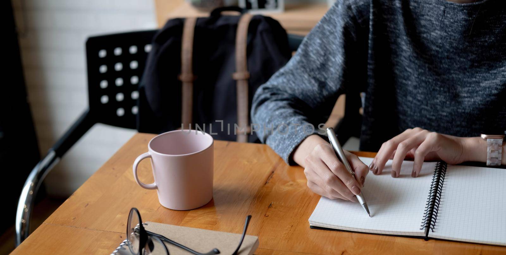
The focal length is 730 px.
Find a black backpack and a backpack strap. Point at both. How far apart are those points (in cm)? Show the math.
Black backpack: at (210, 73), depth ≈ 144.0 cm
Backpack strap: at (242, 78), depth ≈ 140.9 cm
Difference across the image ≈ 6.5 cm
Depth difference = 144.0 - 140.9 = 3.1 cm
Straight-line distance = sqrt(difference across the image^2 + depth difference^2) = sqrt(6.5^2 + 3.1^2) = 7.2 cm
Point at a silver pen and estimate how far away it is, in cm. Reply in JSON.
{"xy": [345, 163], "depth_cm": 95.8}
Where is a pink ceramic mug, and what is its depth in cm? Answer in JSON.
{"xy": [181, 169], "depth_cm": 91.5}
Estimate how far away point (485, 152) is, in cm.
102.4
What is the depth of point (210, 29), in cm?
142.8
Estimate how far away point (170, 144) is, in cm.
98.0
